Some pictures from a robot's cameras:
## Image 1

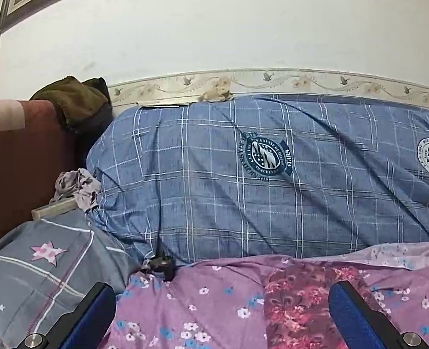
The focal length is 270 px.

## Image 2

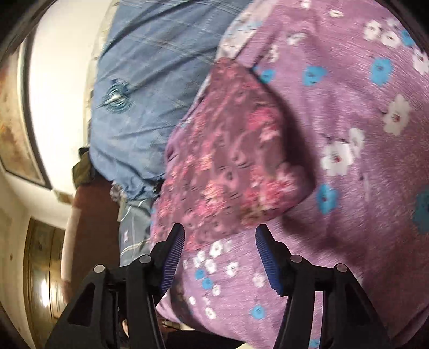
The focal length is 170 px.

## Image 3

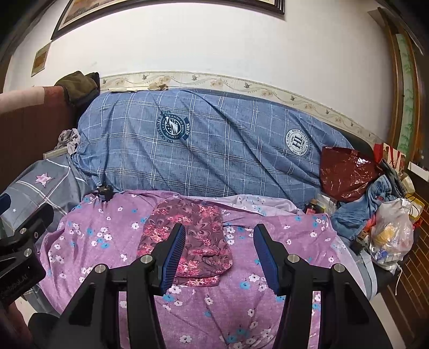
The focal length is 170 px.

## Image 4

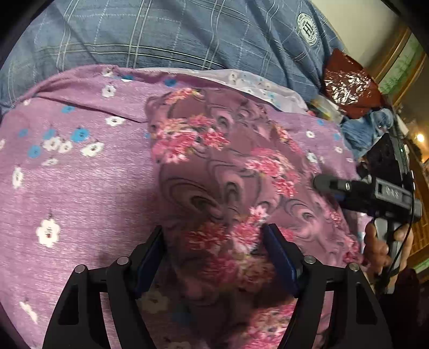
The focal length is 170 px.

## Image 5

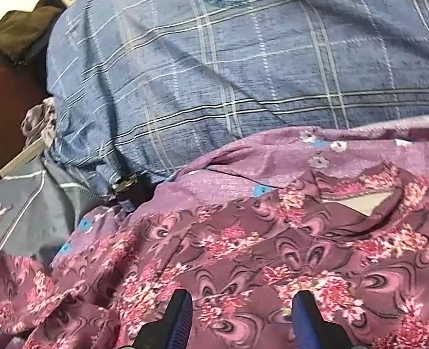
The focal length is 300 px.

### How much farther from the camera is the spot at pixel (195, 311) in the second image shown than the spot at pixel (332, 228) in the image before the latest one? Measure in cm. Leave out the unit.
6.2

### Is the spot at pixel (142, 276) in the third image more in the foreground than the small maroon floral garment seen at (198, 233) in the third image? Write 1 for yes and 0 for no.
1

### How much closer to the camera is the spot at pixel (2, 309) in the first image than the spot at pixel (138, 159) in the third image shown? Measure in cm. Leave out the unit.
30.7

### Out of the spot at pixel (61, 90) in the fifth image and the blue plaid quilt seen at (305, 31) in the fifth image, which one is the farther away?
spot at pixel (61, 90) in the fifth image

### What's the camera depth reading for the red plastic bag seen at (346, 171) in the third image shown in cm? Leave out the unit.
58.9

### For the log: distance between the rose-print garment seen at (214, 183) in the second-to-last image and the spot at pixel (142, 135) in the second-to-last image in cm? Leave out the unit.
11.6

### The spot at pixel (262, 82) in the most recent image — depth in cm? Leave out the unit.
39.6

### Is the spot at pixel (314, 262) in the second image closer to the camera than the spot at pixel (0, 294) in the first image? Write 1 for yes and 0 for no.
1

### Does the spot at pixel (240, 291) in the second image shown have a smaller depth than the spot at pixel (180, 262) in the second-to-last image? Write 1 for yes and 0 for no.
0

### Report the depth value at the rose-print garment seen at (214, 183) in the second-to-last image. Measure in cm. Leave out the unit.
11.8

